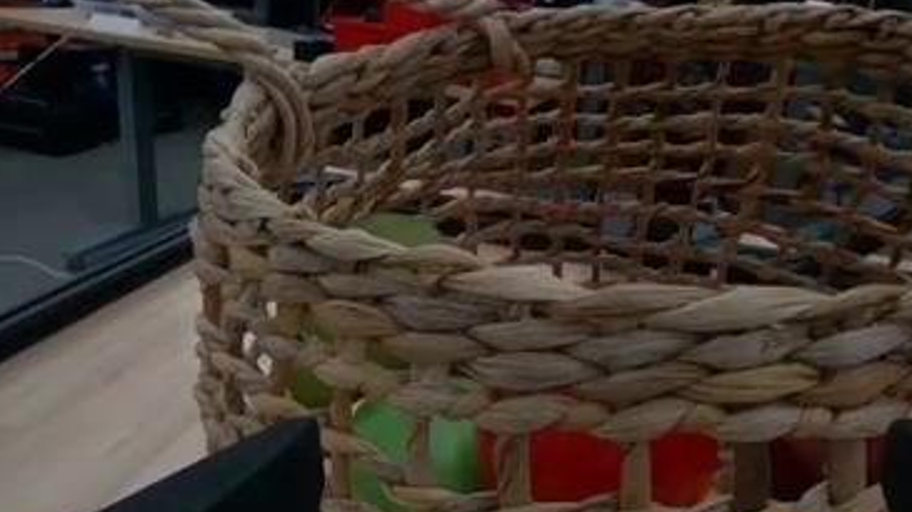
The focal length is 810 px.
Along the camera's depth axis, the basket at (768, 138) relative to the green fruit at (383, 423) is farther.
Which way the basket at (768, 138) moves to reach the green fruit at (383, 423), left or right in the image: left.
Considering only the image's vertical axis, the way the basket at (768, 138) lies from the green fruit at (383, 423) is up.
